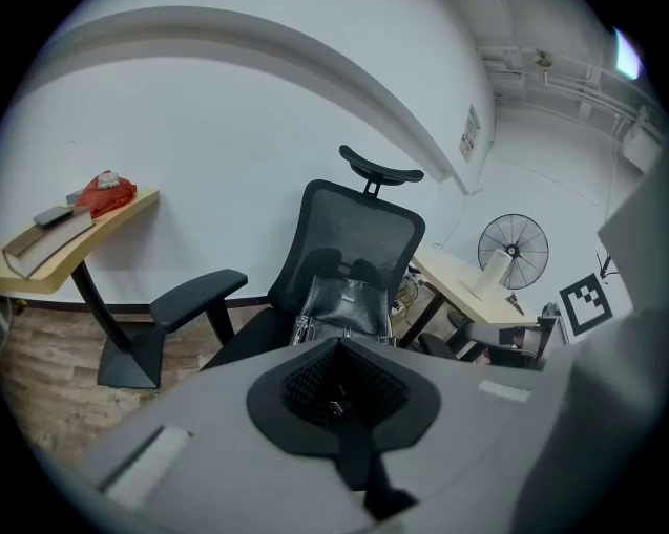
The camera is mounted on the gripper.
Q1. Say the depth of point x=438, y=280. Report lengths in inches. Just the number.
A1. 16.9

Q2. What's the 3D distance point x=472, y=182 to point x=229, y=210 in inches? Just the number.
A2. 92.3

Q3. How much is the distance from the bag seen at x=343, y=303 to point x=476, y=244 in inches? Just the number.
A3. 77.6

